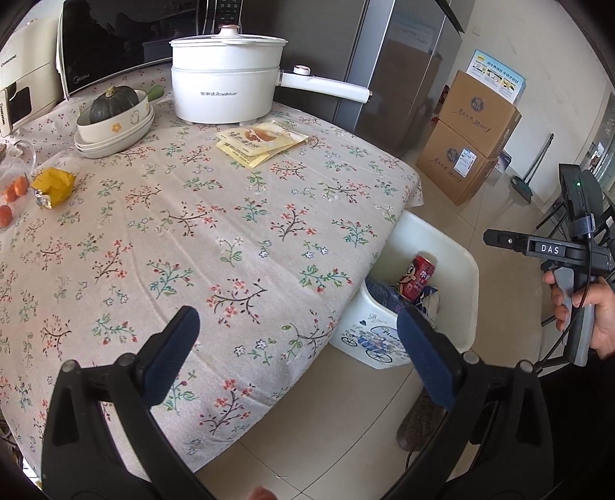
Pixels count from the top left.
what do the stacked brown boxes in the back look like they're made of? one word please cardboard
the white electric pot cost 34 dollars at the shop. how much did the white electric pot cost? it cost 34 dollars.
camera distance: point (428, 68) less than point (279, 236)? Nope.
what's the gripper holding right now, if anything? the gripper isn't holding anything, its jaws are open and empty.
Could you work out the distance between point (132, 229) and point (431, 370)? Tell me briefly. Straight-line distance, point (132, 229) to point (431, 370): 30.0 centimetres.
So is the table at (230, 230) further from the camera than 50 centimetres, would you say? Nope.
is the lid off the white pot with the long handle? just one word no
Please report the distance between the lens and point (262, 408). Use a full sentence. The estimated depth of point (262, 408) from the camera is 17.7 centimetres.
